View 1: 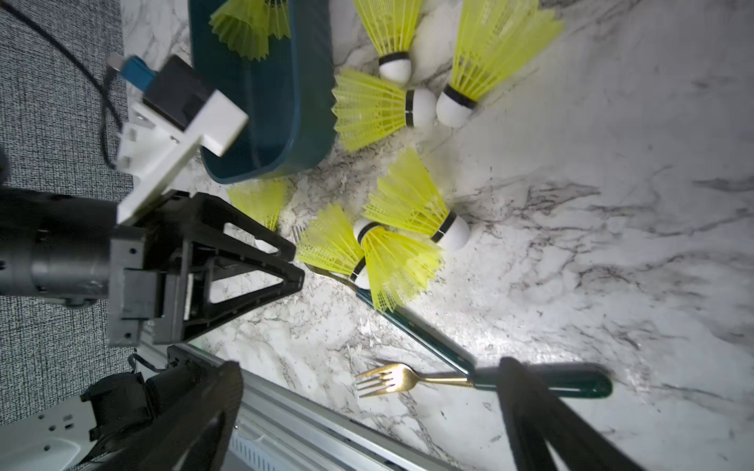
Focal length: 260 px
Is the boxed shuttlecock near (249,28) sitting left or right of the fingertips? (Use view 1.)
left

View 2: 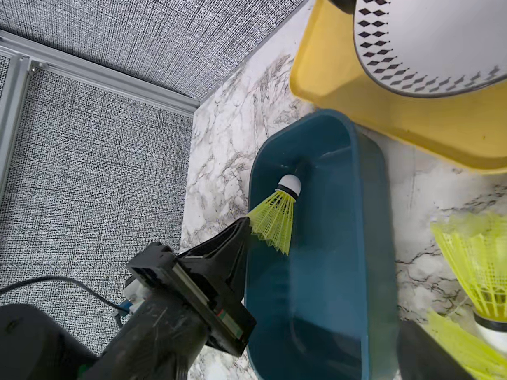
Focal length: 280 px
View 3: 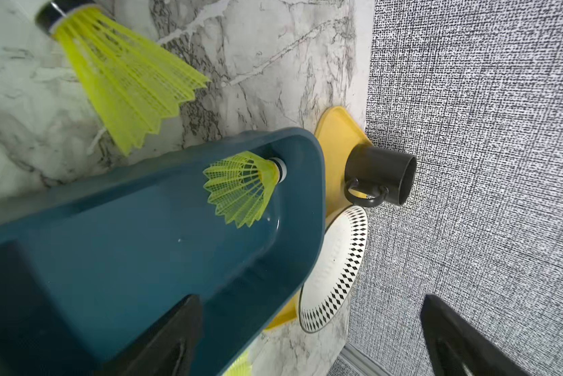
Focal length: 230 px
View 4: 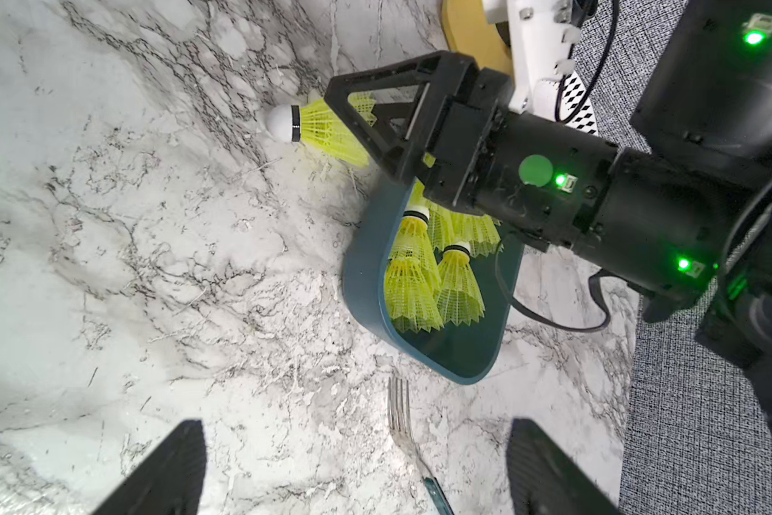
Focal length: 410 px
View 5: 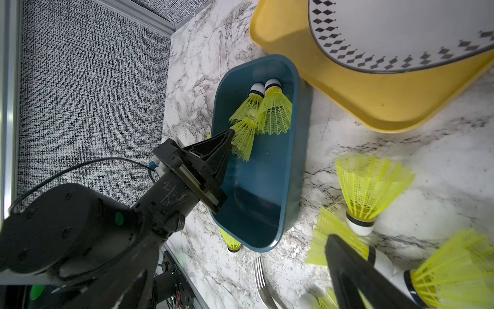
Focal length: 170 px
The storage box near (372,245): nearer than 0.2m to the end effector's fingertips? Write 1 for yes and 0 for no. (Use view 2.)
1

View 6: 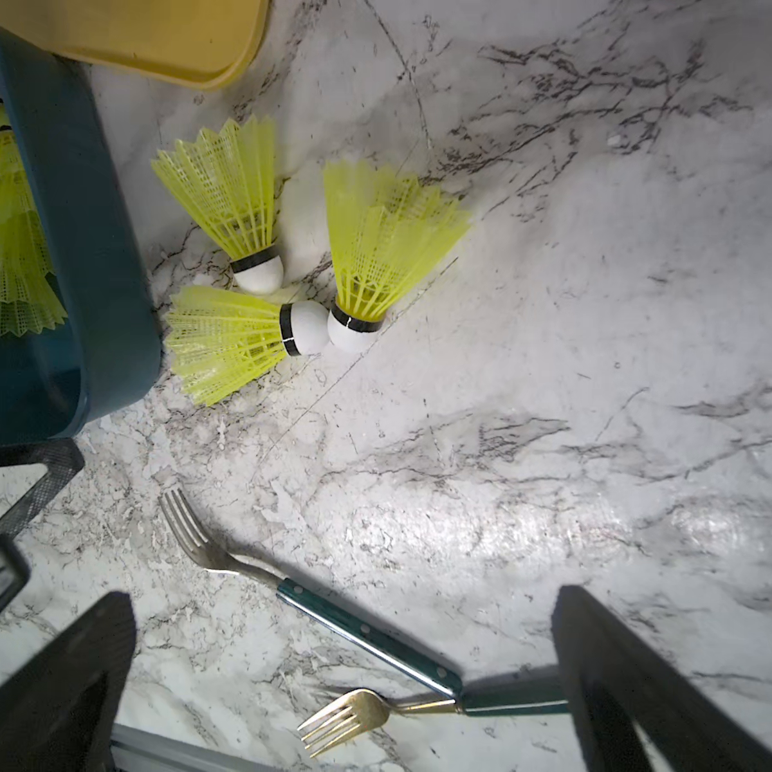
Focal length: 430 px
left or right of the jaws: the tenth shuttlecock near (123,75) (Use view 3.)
left

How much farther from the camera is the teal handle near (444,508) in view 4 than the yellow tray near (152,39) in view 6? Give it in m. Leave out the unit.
0.140

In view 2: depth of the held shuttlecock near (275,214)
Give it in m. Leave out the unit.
0.298

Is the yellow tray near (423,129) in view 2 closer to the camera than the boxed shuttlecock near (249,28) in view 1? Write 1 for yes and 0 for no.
1

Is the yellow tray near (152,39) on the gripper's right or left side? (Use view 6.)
left

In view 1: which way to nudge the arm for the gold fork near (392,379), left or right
right

